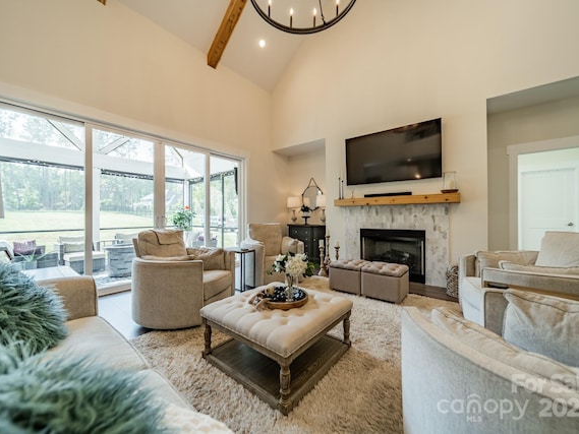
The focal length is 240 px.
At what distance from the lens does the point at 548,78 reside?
9.26 feet

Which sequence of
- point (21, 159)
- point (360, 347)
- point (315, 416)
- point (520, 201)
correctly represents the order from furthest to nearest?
1. point (520, 201)
2. point (21, 159)
3. point (360, 347)
4. point (315, 416)

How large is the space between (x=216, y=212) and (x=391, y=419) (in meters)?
4.13

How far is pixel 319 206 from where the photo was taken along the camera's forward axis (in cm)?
518

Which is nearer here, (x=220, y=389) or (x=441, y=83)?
(x=220, y=389)

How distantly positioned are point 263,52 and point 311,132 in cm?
177

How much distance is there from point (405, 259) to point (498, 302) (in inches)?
119

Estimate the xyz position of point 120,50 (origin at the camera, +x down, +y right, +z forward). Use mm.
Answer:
(-2215, -2234, 3213)

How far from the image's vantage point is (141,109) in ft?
11.3

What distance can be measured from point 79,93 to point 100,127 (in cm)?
41

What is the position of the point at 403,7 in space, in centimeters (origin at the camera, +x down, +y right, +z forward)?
(-328, 179, 375)

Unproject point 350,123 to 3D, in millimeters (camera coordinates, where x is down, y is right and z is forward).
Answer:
(-1699, 1118, 4357)

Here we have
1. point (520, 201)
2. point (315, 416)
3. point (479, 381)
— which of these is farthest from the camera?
point (520, 201)

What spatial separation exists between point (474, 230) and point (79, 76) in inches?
213

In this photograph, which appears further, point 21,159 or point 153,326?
point 21,159

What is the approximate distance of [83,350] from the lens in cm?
107

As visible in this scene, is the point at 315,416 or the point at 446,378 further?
the point at 315,416

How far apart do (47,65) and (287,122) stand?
3668mm

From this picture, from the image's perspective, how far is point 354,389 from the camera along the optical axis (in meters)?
1.44

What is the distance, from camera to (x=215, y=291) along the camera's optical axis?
2454mm

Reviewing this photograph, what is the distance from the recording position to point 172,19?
358 cm

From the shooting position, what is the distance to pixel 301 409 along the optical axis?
131 centimetres

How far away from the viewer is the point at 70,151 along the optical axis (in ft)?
9.80
